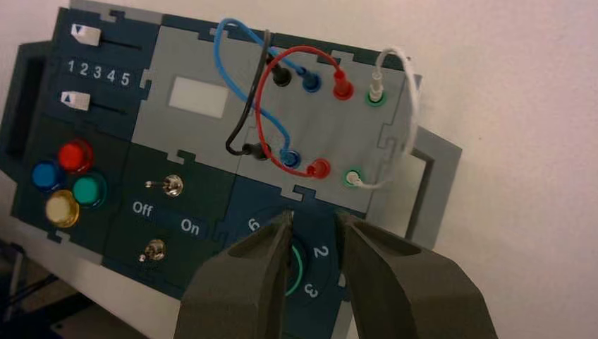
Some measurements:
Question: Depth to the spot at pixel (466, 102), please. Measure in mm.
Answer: 271

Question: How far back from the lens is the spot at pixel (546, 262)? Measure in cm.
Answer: 25.4

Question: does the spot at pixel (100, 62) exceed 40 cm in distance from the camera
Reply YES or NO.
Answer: NO.

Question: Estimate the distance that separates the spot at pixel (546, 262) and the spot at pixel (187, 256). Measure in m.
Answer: 0.300

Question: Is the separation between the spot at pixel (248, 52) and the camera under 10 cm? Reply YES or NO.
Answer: NO.

